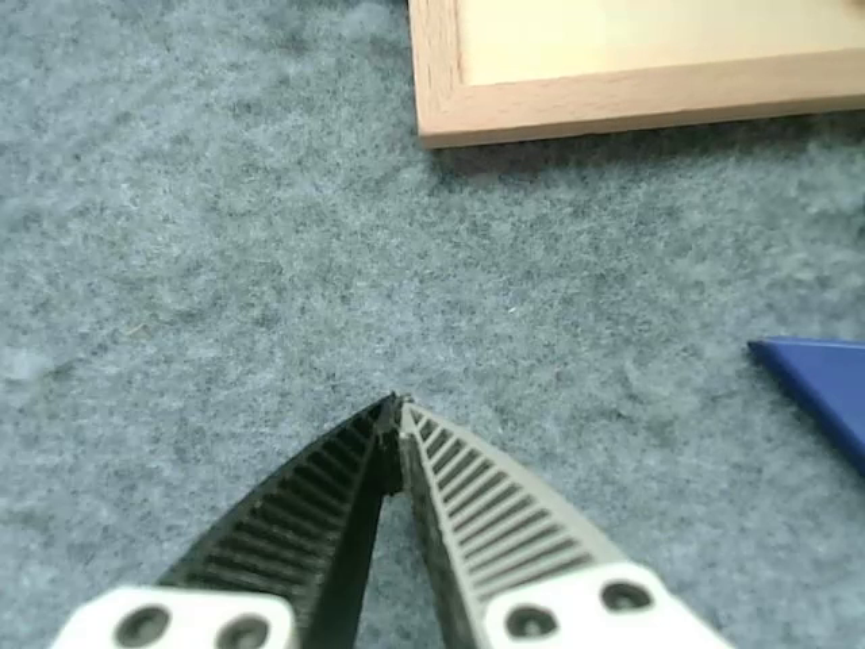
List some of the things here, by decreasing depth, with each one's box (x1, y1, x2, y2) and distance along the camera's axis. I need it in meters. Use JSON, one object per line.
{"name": "wooden tray", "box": [410, 0, 865, 147], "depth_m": 0.129}
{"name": "blue triangular block", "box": [749, 338, 865, 476], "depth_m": 0.118}

